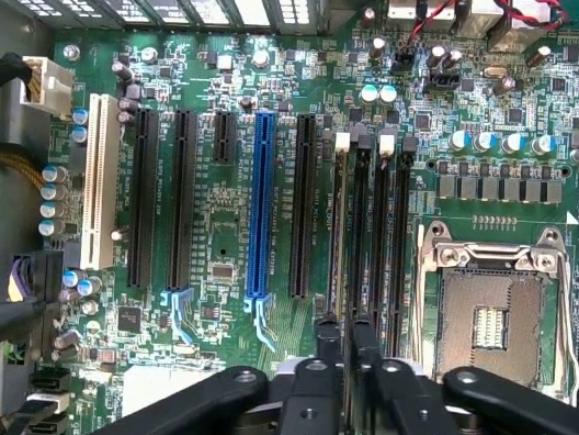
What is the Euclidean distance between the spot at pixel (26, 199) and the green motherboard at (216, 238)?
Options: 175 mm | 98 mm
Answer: 98 mm
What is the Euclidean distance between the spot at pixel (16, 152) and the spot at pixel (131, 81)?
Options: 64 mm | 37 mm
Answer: 64 mm
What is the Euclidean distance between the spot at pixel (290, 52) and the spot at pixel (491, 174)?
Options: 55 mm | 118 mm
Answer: 118 mm
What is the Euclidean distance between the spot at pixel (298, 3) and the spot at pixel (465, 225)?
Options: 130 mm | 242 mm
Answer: 130 mm
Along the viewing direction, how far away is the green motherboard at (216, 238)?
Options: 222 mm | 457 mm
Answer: 222 mm
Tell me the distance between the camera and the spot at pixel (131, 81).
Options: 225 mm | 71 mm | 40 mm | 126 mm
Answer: 225 mm
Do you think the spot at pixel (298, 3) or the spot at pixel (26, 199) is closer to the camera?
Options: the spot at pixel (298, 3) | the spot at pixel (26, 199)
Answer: the spot at pixel (298, 3)
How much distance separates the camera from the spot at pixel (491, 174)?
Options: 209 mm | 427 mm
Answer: 209 mm
